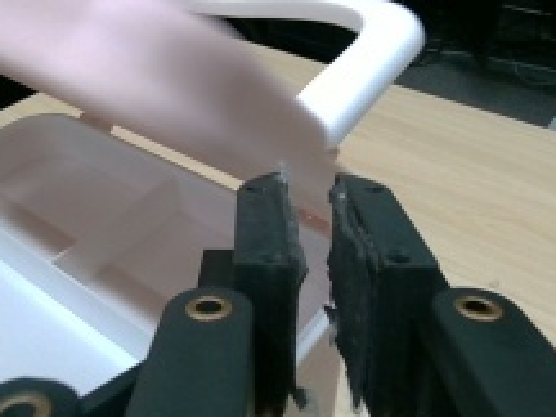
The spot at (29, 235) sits 310mm from the camera.
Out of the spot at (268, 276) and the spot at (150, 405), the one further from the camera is the spot at (268, 276).
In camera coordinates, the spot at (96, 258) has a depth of 298mm.
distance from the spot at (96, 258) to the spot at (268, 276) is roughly 241mm
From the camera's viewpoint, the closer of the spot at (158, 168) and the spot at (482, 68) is the spot at (158, 168).
